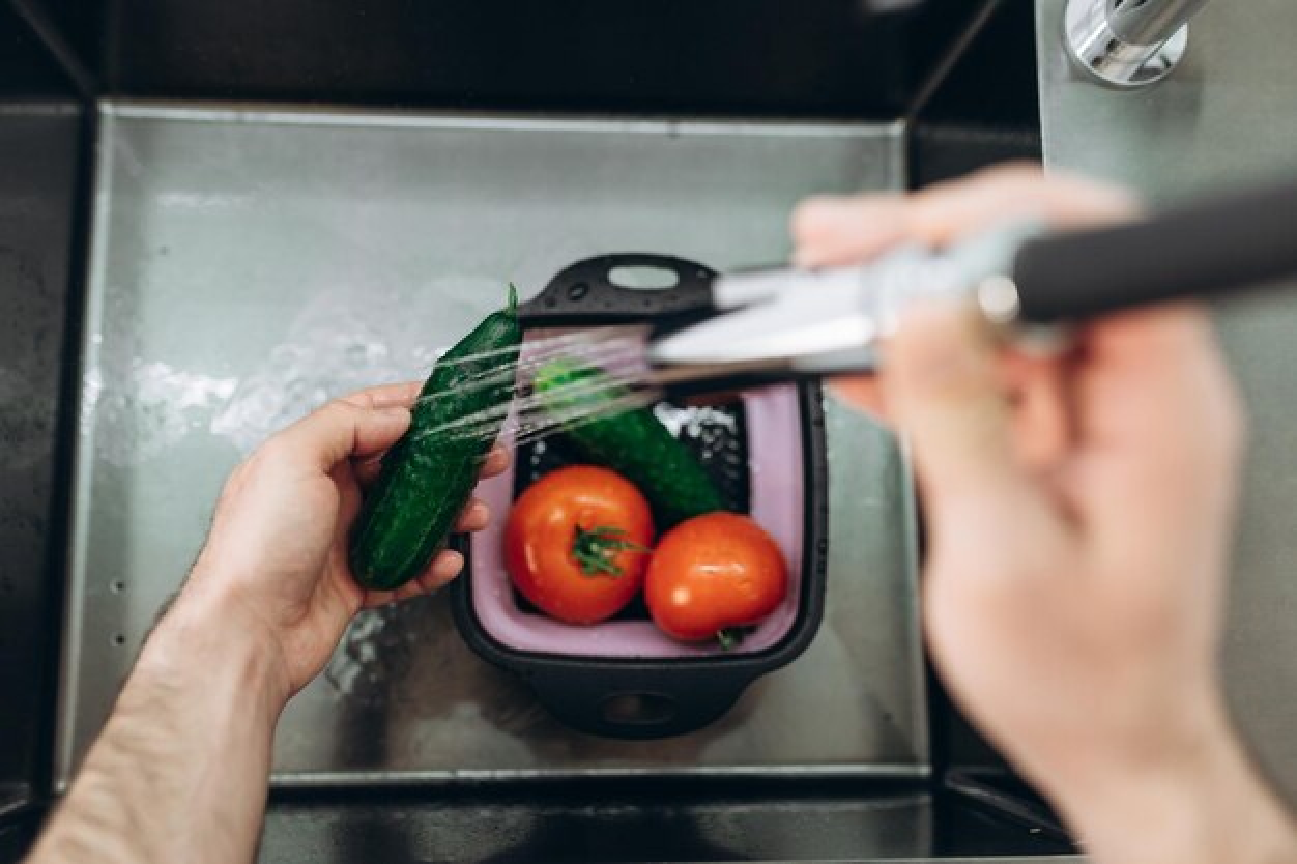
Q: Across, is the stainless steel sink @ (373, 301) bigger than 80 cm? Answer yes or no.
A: no
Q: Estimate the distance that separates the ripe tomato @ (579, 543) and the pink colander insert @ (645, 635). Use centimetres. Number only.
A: 6.1
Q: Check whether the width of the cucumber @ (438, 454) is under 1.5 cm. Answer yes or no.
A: no
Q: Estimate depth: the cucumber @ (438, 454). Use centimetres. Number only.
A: 76.5
